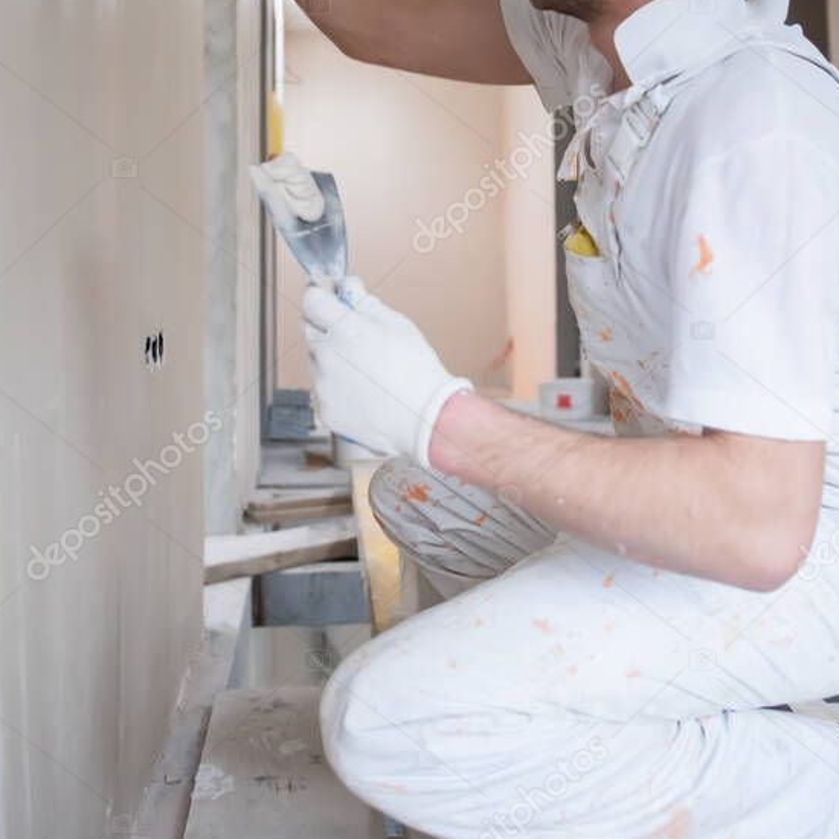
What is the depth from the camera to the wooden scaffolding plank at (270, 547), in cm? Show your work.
Edge pixels: (203, 562), (356, 536)
True size parallel to the image plane ≈ 39.9 cm
Apparent size = √((356 − 203)² + (562 − 536)²) = 155 px
Focal length ≈ 1220 px
Depth = focal length × true size / apparent size = 1220 × 39.9 / 155 = 314.1 cm
